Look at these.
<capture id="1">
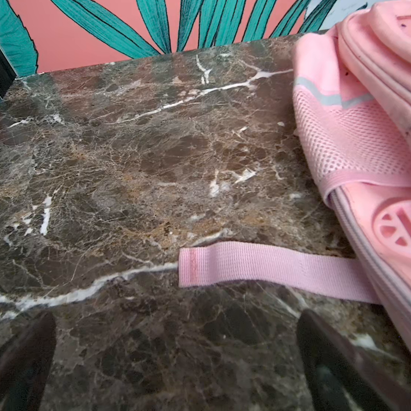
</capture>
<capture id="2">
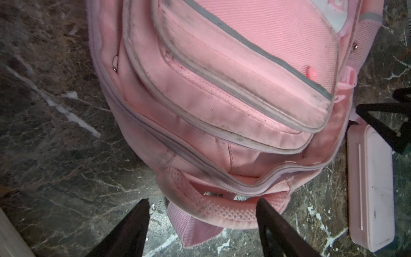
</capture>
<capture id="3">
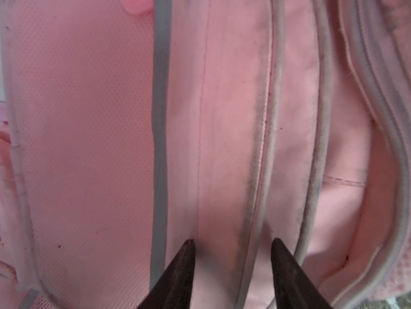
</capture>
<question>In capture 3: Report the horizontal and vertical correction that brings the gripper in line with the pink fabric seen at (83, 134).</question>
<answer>0.084 m to the left / 0.050 m up</answer>
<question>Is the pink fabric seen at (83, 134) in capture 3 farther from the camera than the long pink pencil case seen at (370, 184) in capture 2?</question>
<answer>no</answer>
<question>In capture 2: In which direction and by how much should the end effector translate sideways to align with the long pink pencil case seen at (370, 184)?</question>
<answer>0.290 m to the right</answer>
